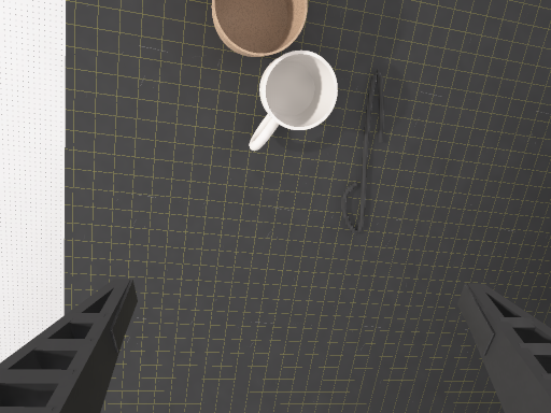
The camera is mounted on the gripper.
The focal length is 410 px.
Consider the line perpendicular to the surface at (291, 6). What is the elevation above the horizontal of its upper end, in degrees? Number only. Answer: 4
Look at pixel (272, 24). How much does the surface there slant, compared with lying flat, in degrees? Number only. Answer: 0
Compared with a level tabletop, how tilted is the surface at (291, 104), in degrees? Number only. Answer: 0
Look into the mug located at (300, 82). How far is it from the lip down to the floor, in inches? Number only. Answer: 2.2
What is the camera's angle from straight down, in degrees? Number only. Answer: 20
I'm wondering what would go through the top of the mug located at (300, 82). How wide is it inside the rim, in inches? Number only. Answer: 2.7
